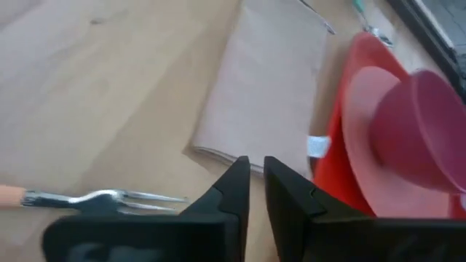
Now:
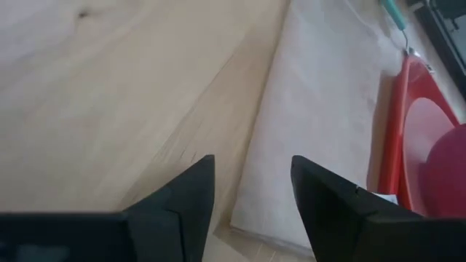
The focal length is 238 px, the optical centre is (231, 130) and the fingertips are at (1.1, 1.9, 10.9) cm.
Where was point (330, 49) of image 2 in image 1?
[278, 34]
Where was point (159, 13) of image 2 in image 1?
[142, 17]
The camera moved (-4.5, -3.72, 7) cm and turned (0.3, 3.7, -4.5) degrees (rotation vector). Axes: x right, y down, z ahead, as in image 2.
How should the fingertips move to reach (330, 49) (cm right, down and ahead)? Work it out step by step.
In image 1: (278, 34)
Lens distortion: small
Corrected for the turn = (278, 34) rotated by (-0.3, -3.7, 4.5) degrees = (269, 40)
Parallax in x = 269 − 330 = -61 px
Pixels from centre = 269 − 231 = 38 px
Depth = (focal length × move right − pixels from centre × move ahead) ÷ parallax = (238 × (-4.5) − 38 × 7) ÷ (-61) = (-1071 − 266) ÷ (-61) = -1337 ÷ (-61) = 21.9 cm
Right of the camera = (x − centre x) × depth ÷ focal length = (330 − 231) × 21.9 ÷ 238 = 9.1 cm
Down from the camera = (y − centre y) × depth ÷ focal length = (49 − 130) × 21.9 ÷ 238 = -7.5 cm
Offset = (right, down, depth) − fingertips = (9.1, -7.5, 21.9) − (1.1, 1.9, 10.9) = (8.0, -9.4, 11.0) cm
Between the fingers? no
